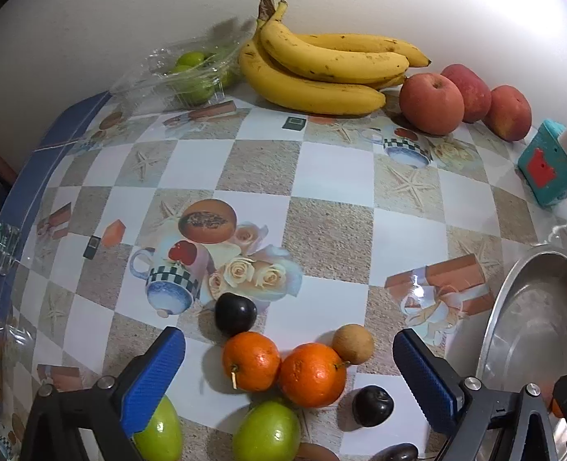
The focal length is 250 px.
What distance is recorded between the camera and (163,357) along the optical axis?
0.266 ft

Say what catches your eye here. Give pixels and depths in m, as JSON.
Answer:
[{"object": "dark plum", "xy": [235, 313], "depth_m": 0.146}, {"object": "patterned desk", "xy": [322, 229], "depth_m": 0.187}, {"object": "brown round fruit", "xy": [353, 343], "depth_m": 0.129}]

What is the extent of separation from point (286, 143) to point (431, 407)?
22.6 centimetres

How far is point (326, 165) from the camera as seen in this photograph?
21.2 cm

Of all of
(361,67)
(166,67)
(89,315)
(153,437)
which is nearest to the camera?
(153,437)

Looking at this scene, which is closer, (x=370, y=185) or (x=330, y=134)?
(x=370, y=185)

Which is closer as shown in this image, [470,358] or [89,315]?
[470,358]

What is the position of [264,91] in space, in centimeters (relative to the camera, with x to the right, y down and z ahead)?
(-2.1, -15.1, 24.3)

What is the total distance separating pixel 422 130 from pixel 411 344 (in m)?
0.24

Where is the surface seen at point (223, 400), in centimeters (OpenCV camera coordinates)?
(-4.2, 11.4, 14.0)

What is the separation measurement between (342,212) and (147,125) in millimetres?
270

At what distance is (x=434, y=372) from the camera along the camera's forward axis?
6.6 cm

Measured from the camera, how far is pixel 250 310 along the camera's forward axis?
0.15 meters

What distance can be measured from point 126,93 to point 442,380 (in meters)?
0.42

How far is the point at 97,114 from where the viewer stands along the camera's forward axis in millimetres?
333

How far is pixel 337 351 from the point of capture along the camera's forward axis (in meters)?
0.13

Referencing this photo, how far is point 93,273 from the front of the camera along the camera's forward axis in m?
0.19

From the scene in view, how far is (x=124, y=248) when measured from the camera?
0.20 meters
